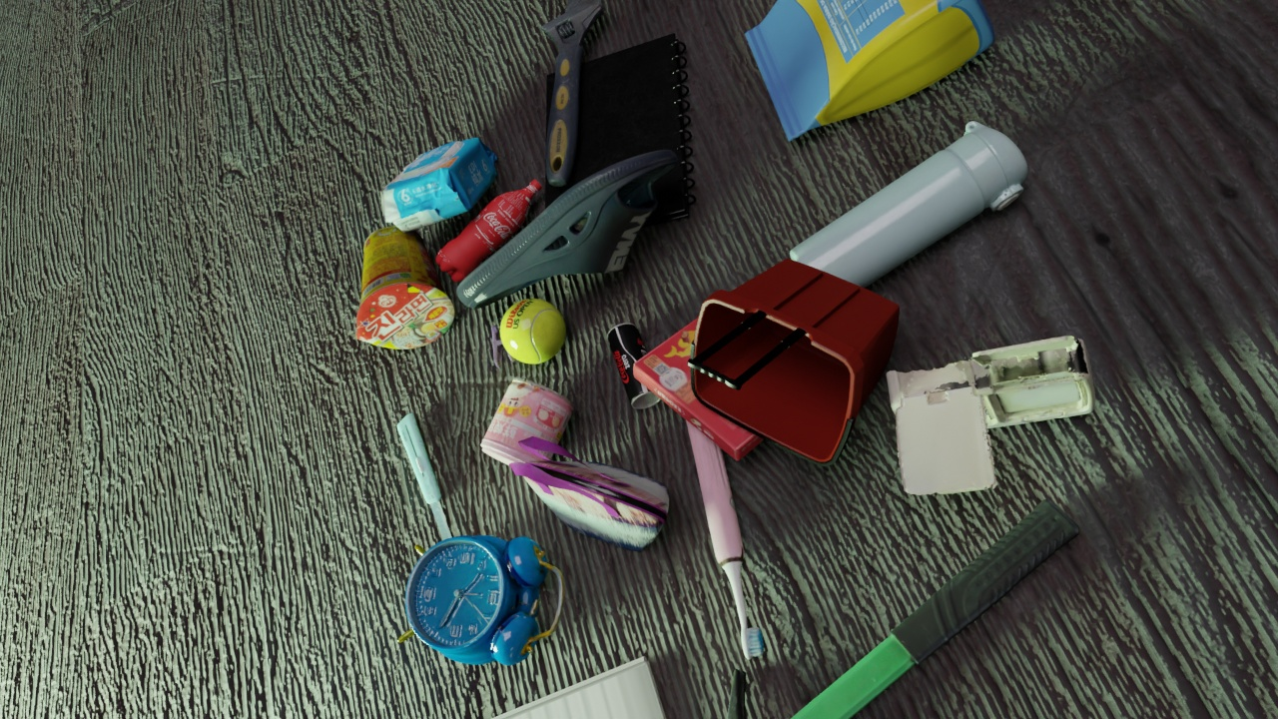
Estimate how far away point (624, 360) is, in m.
0.861
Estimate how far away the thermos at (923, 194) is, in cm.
80.6
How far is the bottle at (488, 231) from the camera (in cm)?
100.1
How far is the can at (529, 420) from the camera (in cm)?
87.4
